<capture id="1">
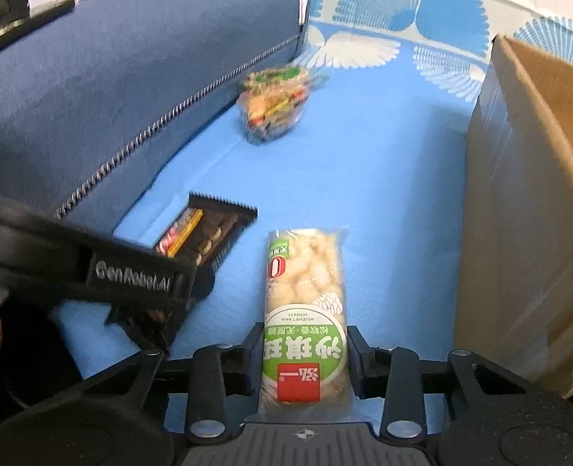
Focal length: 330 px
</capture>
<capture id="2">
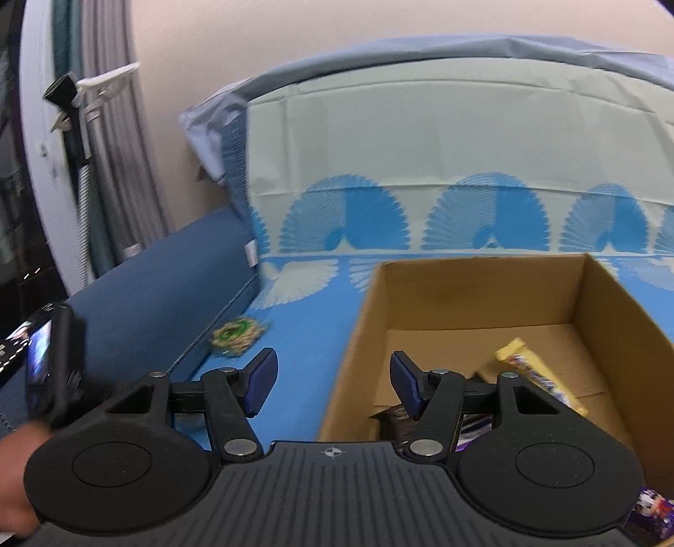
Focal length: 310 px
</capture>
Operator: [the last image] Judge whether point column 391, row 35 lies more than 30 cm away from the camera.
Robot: yes
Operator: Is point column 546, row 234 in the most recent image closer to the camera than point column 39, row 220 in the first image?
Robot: no
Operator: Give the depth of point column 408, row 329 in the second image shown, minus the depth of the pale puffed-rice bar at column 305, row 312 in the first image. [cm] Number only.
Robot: 27.4
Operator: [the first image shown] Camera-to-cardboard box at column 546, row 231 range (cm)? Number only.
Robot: 9.1
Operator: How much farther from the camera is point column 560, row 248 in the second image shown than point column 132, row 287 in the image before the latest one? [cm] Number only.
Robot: 41.7
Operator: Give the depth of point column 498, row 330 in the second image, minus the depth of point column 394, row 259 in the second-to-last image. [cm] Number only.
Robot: 14.5
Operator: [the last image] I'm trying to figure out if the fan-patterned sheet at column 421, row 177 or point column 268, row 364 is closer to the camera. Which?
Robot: point column 268, row 364
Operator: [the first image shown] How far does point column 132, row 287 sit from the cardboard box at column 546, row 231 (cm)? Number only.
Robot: 14.6
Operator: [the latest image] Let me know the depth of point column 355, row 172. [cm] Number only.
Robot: 58.6
